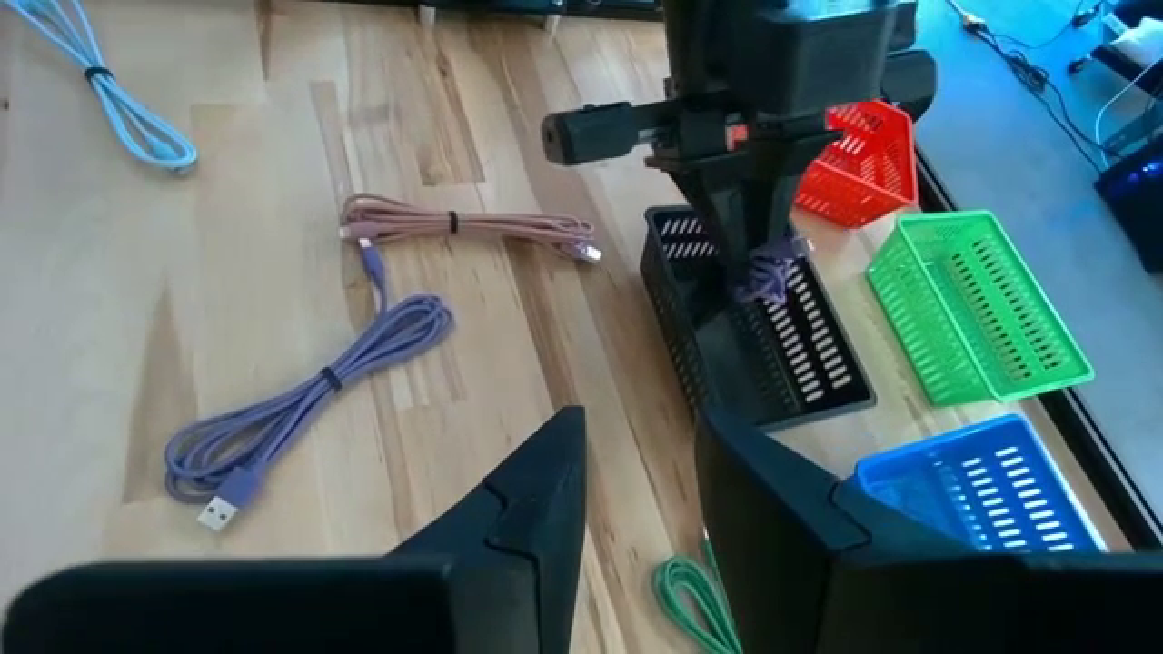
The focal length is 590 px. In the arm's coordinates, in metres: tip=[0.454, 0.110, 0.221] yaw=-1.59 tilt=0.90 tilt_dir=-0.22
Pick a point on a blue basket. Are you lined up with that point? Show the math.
Blue basket: pixel (971, 482)
Going straight down, the gripper lands at: (508, 577)
Offset right in the image ≈ 0.324 m
Offset up in the image ≈ 0.071 m
Image right, in the arm's axes = (cos(yaw), sin(yaw)) = (cos(-1.59), sin(-1.59)) = (-0.019, -1.000)
Image up, in the arm's axes = (-sin(yaw), cos(yaw)) = (1.000, -0.019)
Move = offset right * image right + offset up * image up = 0.324 * (-0.019, -1.000) + 0.071 * (1.000, -0.019) = (0.065, -0.325) m
Target = tip + move = (0.454, 0.110) + (0.065, -0.325) = (0.519, -0.215) m
Distance to move = sqrt(0.065^2 + (-0.325)^2) = 0.331 m
Lined up (within 0.02 m)? 0.331 >= 0.02, so no
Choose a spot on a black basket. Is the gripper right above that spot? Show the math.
Black basket: pixel (765, 362)
Going straight down, the gripper lands at: (508, 577)
Offset right in the image ≈ 0.173 m
Offset up in the image ≈ 0.147 m
Image right, in the arm's axes = (cos(yaw), sin(yaw)) = (cos(-1.59), sin(-1.59)) = (-0.019, -1.000)
Image up, in the arm's axes = (-sin(yaw), cos(yaw)) = (1.000, -0.019)
Move = offset right * image right + offset up * image up = 0.173 * (-0.019, -1.000) + 0.147 * (1.000, -0.019) = (0.144, -0.176) m
Target = tip + move = (0.454, 0.110) + (0.144, -0.176) = (0.598, -0.066) m
Distance to move = sqrt(0.144^2 + (-0.176)^2) = 0.227 m
Lined up (within 0.02 m)? 0.227 >= 0.02, so no
